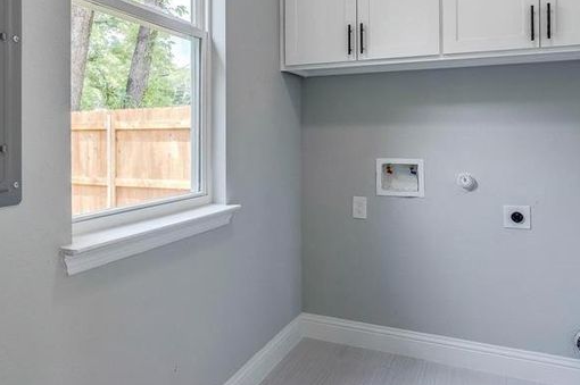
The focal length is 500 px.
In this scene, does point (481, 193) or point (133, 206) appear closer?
point (133, 206)

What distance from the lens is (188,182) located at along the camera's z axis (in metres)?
1.98

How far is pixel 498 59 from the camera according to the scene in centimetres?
229

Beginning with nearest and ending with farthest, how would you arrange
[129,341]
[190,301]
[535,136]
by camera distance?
[129,341] < [190,301] < [535,136]

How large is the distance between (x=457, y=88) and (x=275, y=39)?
954 mm

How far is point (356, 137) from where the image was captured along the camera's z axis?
2783 mm

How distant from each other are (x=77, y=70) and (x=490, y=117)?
1997 mm

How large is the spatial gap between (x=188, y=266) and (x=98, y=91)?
2.36 ft

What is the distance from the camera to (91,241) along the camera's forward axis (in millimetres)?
1317

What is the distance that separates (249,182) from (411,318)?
1190 mm

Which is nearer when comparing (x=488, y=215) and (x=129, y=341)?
(x=129, y=341)

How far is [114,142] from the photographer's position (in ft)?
4.99

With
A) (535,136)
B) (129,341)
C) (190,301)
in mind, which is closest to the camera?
(129,341)

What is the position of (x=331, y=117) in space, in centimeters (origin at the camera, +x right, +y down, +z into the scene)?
(23, -43, 282)

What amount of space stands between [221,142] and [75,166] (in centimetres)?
77

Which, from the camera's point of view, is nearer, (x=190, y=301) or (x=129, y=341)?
(x=129, y=341)

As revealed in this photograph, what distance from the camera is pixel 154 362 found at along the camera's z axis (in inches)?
65.3

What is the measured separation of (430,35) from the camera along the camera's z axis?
2.27 m

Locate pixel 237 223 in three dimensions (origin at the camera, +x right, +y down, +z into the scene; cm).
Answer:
(-23, 13, 217)

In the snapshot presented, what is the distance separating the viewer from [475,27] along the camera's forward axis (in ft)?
7.22

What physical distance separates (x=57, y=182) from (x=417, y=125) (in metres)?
1.95

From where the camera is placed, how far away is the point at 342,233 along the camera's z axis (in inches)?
113

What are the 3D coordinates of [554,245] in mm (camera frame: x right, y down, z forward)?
(1228, 237, 2532)
